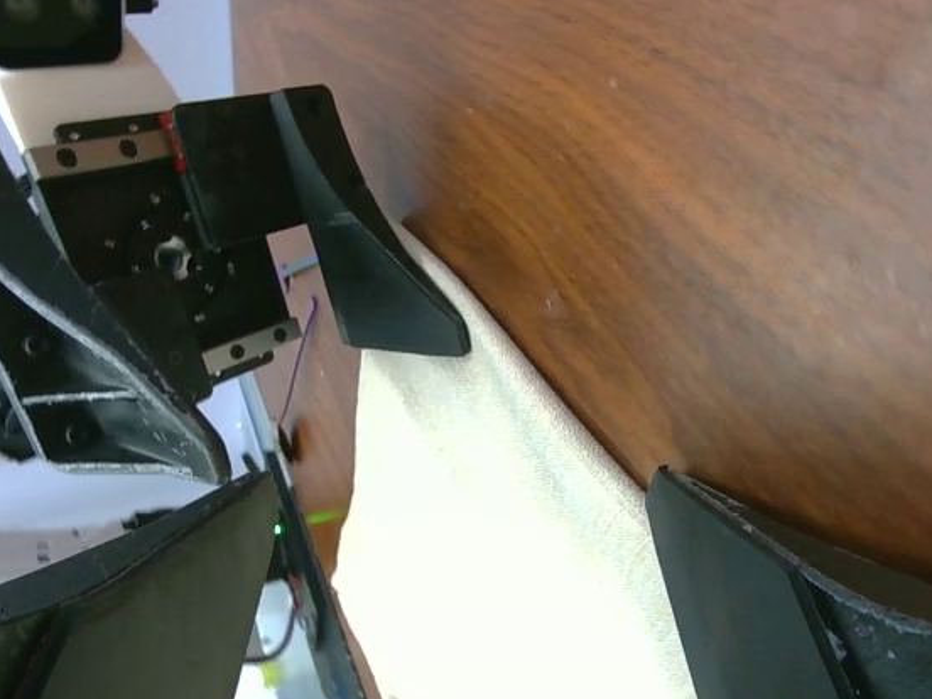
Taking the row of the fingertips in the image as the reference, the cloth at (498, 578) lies below it.
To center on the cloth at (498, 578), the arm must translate right.
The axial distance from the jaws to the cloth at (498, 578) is 0.018 m.
